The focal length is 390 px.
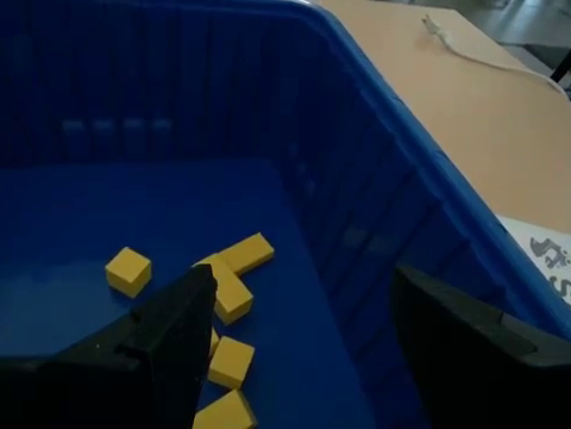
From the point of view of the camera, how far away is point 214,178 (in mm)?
490

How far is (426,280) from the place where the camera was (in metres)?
0.092

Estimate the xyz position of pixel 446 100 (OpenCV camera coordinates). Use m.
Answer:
(0.318, -0.225, 0.780)

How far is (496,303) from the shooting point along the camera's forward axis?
8.51 inches

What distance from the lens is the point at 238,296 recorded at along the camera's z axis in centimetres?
35.9

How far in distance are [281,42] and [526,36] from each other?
384.4cm

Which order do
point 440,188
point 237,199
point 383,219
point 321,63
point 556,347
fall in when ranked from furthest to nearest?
point 237,199
point 321,63
point 383,219
point 440,188
point 556,347

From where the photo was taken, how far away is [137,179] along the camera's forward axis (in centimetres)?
46.1

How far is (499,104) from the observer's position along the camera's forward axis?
82.5cm

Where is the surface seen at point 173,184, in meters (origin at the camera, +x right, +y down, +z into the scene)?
(-0.138, -0.037, 0.468)

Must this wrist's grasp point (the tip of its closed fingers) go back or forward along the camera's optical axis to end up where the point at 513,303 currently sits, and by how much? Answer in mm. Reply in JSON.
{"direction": "forward", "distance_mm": 98}

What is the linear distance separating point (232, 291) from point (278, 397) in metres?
0.101

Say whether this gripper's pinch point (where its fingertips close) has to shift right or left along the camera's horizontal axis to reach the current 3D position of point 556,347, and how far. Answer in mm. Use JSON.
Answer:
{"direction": "right", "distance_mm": 40}

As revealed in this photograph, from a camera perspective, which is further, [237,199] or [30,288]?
[237,199]

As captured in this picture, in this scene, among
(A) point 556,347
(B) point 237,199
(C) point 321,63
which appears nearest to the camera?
(A) point 556,347

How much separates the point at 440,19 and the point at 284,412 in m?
1.190

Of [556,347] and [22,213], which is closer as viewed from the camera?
[556,347]

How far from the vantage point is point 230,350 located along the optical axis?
0.323 metres

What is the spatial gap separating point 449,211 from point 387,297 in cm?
9.6

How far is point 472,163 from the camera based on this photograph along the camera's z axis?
2.078ft

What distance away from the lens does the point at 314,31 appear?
0.394 m

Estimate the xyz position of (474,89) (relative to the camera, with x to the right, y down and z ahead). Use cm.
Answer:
(40.4, -26.7, 84.9)

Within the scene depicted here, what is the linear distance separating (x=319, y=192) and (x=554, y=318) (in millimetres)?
246

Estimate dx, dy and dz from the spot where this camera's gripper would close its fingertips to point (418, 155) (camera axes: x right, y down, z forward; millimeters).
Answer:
(87, -60, 164)

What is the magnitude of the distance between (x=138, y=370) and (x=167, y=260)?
0.358 m

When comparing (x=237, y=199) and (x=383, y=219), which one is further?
(x=237, y=199)

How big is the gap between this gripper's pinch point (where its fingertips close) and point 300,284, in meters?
0.310
